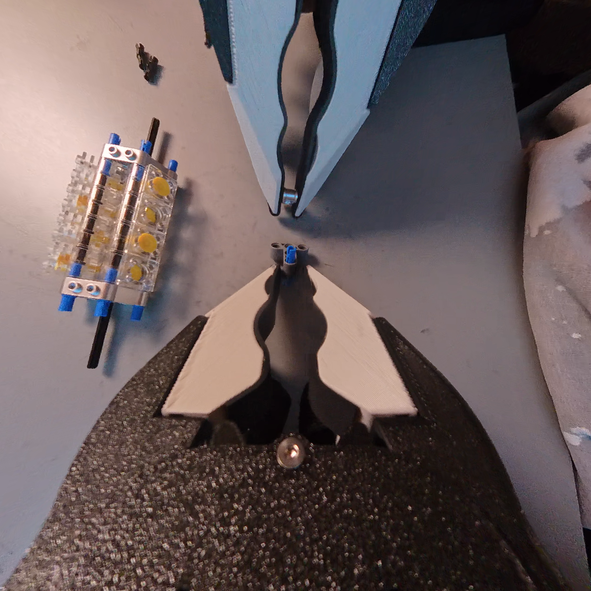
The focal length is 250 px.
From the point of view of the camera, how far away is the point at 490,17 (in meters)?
0.192

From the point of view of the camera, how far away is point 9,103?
152 millimetres

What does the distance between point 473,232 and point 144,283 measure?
0.211 meters

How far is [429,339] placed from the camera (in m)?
0.159

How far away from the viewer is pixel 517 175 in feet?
0.607

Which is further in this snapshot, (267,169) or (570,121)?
(570,121)

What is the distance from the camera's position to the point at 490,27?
0.197 m

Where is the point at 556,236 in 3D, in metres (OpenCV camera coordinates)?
(0.149, -0.034, 0.142)

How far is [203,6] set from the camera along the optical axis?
8.7cm

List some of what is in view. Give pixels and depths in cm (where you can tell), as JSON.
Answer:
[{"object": "small grey T-shaped connector", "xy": [289, 251], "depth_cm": 13.2}, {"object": "stained cloth", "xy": [559, 287], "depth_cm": 14.2}, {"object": "grey table", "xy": [416, 223], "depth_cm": 17.0}, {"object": "bush", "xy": [289, 195], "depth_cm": 14.5}, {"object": "clear brick assembly", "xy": [112, 223]}]

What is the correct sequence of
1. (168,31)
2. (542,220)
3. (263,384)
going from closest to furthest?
(263,384) < (542,220) < (168,31)

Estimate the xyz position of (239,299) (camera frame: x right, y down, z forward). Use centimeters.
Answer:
(-2.4, 0.2, 10.7)

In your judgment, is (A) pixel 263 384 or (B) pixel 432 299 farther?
(B) pixel 432 299

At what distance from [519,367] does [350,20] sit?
20.7cm

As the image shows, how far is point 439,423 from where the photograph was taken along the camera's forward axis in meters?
0.062

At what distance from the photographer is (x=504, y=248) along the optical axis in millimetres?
174

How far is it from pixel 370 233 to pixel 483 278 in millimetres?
84

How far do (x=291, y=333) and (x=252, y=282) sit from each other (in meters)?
0.047
